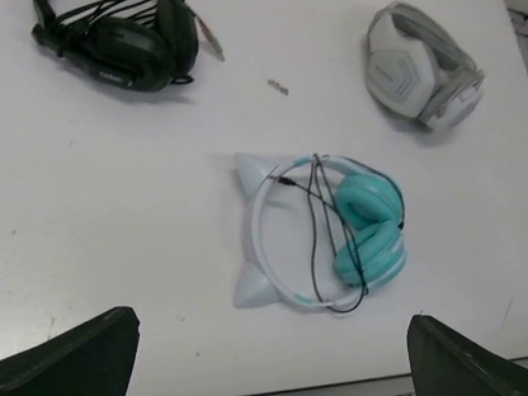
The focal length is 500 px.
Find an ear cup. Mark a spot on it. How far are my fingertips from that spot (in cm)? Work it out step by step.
Where the fingertips would meet: pixel (270, 320), depth ≈ 14.9 cm
Ear cup: pixel (368, 199), depth ≈ 57.3 cm
Ahead = object depth - fingertip depth = 57.3 - 14.9 = 42.4 cm
Right of the fingertips ≈ 9.6 cm
Down from the fingertips ≈ -9.1 cm
Straight-line distance = sqrt(ahead^2 + right^2 + down^2) = sqrt(42.4^2 + 9.6^2 + (-9.1)^2) = 44.4 cm
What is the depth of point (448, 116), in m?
0.68
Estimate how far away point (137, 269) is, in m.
0.50
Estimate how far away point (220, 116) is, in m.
0.60
